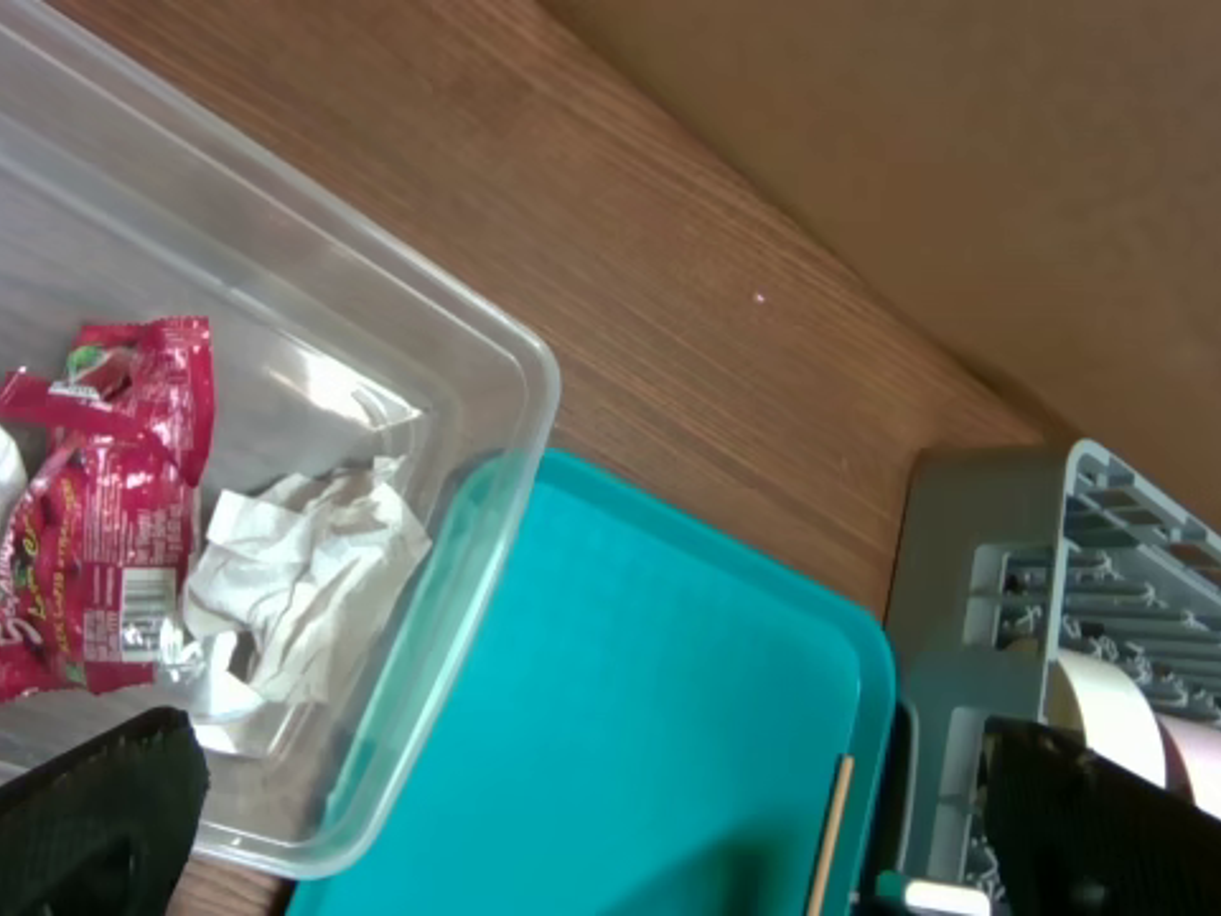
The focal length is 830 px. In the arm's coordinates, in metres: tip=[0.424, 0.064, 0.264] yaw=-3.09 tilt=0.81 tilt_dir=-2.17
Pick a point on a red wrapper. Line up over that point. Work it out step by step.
Red wrapper: at (100, 543)
Where the gripper would land: (233, 638)
Error right in the picture ≈ -0.045 m
Error up in the picture ≈ 0.032 m
Picture right, in the arm's axes = (cos(yaw), sin(yaw)) = (cos(-3.09), sin(-3.09)) = (-0.999, -0.052)
Picture up, in the arm's axes = (-sin(yaw), cos(yaw)) = (0.052, -0.999)
Move = error right · picture right + error up · picture up = -0.045 · (-0.999, -0.052) + 0.032 · (0.052, -0.999) = (0.047, -0.030) m
Goal = tip + move = (0.424, 0.064) + (0.047, -0.030) = (0.471, 0.034) m
Length of the move = √(0.047² + (-0.030)²) = 0.056 m
Already lined up (within 0.02 m)? 0.056 ≥ 0.02, so no
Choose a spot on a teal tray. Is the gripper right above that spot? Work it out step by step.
Teal tray: at (677, 678)
Where the gripper would land: (233, 638)
Error right in the picture ≈ 0.219 m
Error up in the picture ≈ -0.027 m
Picture right, in the arm's axes = (cos(yaw), sin(yaw)) = (cos(-3.09), sin(-3.09)) = (-0.999, -0.052)
Picture up, in the arm's axes = (-sin(yaw), cos(yaw)) = (0.052, -0.999)
Move = error right · picture right + error up · picture up = 0.219 · (-0.999, -0.052) + (-0.027) · (0.052, -0.999) = (-0.220, 0.016) m
Goal = tip + move = (0.424, 0.064) + (-0.220, 0.016) = (0.204, 0.080) m
Length of the move = √((-0.220)² + 0.016²) = 0.221 m
Lined up (within 0.02 m)? 0.221 ≥ 0.02, so no
